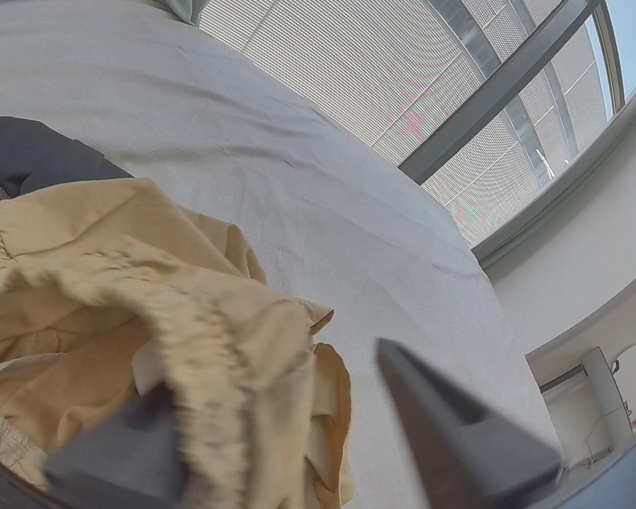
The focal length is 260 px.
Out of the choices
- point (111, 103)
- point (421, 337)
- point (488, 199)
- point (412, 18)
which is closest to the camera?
point (111, 103)

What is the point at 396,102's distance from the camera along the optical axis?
3.690 feet

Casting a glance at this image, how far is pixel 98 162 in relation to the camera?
161 mm

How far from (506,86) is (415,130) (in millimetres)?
536

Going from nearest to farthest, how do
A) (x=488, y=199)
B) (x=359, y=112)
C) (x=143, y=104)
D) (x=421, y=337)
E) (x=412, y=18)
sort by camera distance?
(x=143, y=104) → (x=421, y=337) → (x=412, y=18) → (x=359, y=112) → (x=488, y=199)

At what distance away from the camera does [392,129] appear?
1.24 metres

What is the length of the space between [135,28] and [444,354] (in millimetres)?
932

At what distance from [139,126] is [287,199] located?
0.24m

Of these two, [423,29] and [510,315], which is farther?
[510,315]

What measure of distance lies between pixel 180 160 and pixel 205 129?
9.9 cm

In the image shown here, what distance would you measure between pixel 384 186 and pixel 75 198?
0.85 metres

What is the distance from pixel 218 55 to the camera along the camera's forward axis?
0.58 m

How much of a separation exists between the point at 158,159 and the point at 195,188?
57mm

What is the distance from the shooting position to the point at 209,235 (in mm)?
167

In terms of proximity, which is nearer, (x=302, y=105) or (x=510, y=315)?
(x=302, y=105)

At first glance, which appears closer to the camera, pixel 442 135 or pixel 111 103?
pixel 111 103

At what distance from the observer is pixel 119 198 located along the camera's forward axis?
5.07 inches

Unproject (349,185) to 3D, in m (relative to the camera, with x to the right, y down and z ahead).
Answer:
(0.079, -0.168, 0.628)

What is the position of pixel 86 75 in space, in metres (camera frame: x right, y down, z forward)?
(-0.314, -0.230, 0.222)

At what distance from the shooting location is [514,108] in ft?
3.64

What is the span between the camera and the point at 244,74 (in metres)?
0.63

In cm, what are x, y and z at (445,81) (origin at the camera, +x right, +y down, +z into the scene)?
(65.7, -82.6, 106.2)

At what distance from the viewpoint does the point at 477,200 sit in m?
1.60
